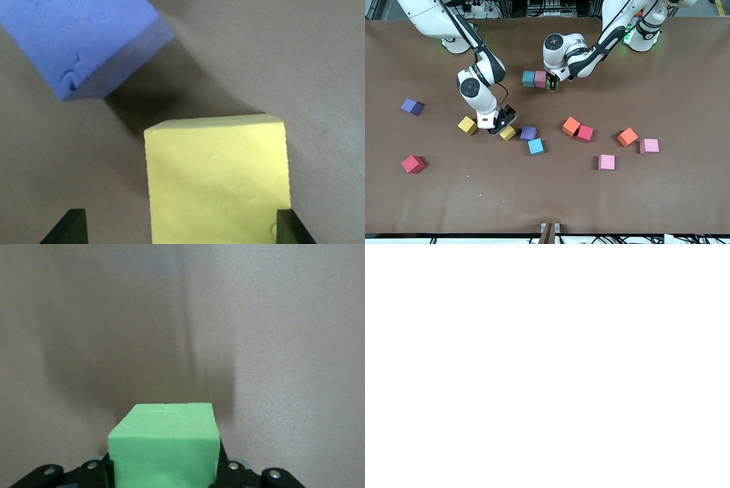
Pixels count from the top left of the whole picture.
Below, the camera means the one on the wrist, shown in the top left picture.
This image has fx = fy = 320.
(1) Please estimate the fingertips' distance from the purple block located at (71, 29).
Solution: Roughly 10.4 cm.
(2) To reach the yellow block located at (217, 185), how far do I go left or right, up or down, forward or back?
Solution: 1.7 cm right, 2.2 cm up and 1.9 cm back, gripper frame.
